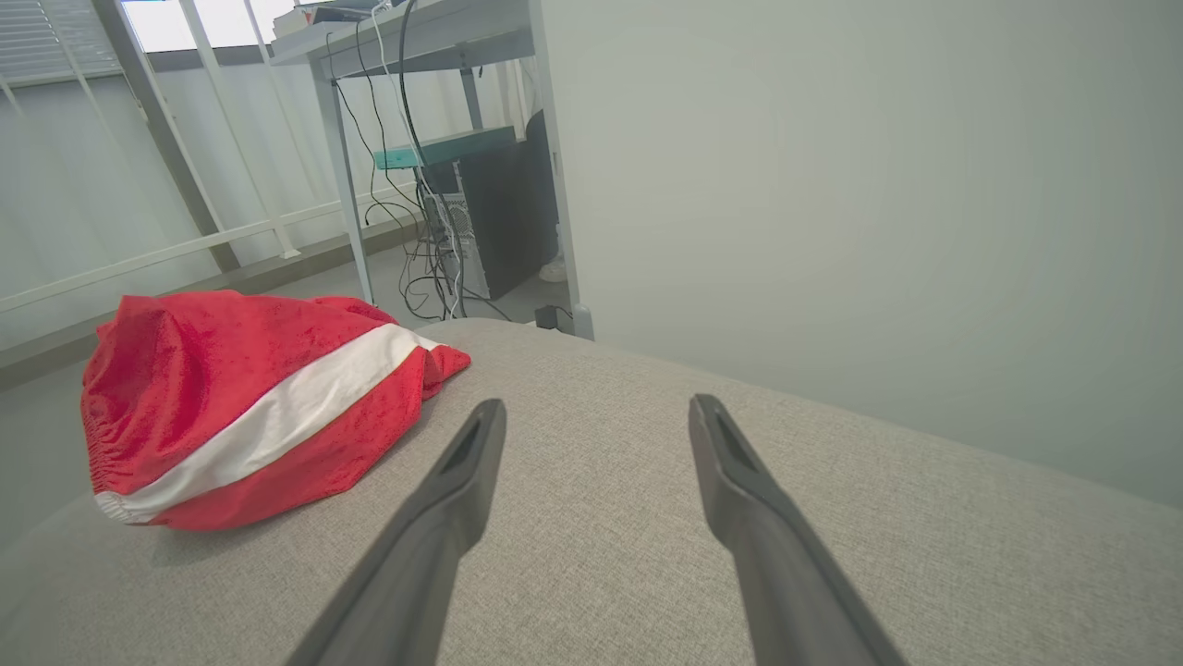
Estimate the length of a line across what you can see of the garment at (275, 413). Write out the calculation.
True size ≈ 15.2 cm
Edges: (275, 297), (275, 513)
Apparent size = 513 - 297 = 216 px
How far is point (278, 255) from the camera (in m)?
1.681
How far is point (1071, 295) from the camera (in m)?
0.394
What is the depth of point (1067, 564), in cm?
21.7
